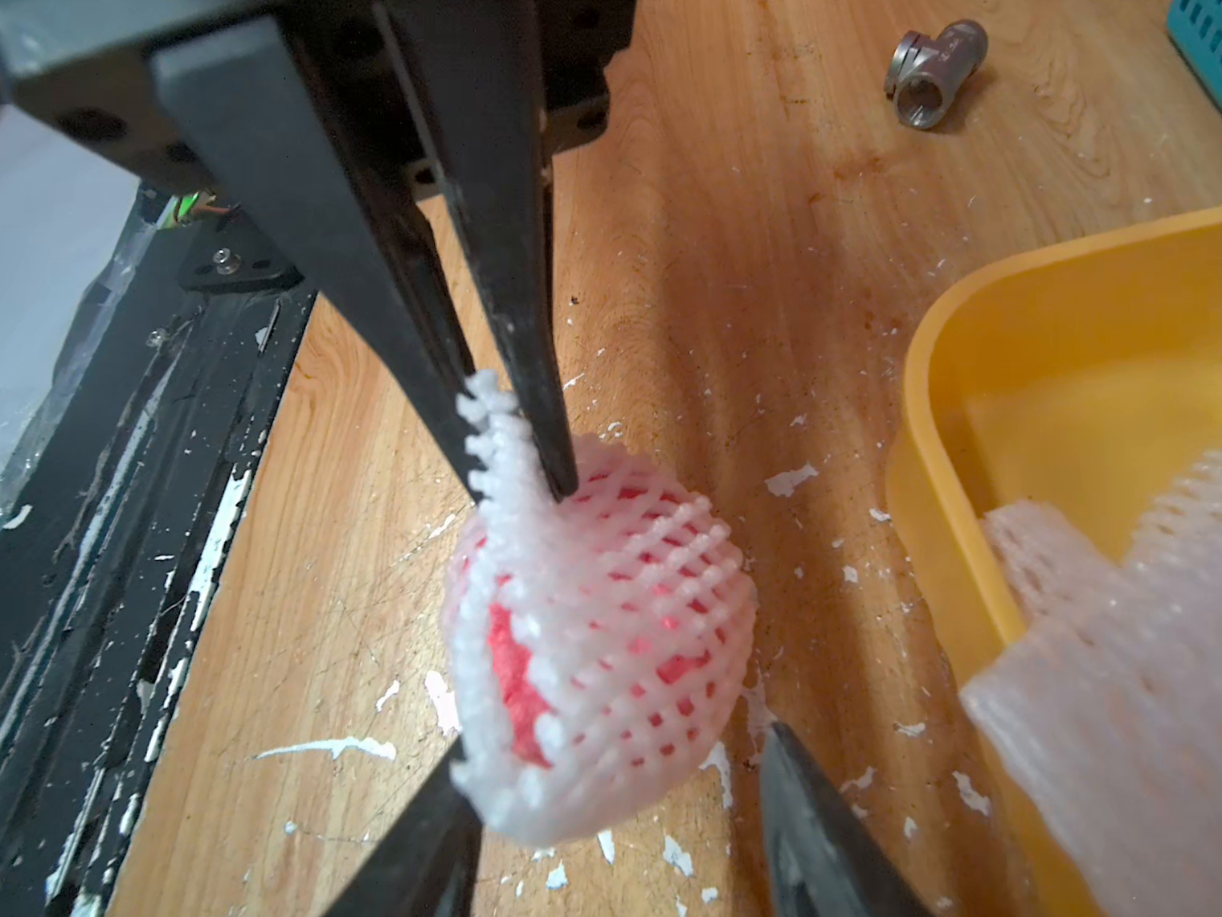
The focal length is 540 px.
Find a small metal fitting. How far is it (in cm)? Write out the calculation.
Position in the image: (934, 73)
Opposite edges: (898, 44), (960, 87)
Apparent size = √((960 − 898)² + (87 − 44)²) = 75 px
Physical size ≈ 3.9 cm
Depth = focal length × physical size ÷ apparent size = 540 × 3.9 ÷ 75 = 28.1 cm
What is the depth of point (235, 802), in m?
0.214
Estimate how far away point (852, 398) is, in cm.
23.7
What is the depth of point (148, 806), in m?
0.217
